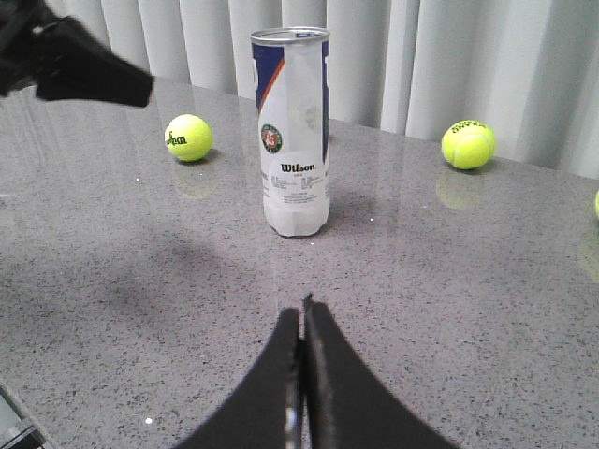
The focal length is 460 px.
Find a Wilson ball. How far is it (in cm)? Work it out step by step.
Pixel: (188, 135)
Edges: (165, 137), (212, 137)
Size in pixels = 212 − 165 = 47 px
Actual size ≈ 6.7 cm
Depth = focal length × actual size ÷ size in pixels = 460 × 6.7 ÷ 47 = 65.6 cm
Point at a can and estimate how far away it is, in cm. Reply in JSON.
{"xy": [290, 55], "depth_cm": 40.0}
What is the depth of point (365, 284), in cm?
43.9
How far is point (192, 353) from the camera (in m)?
0.374
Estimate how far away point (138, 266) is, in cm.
47.6
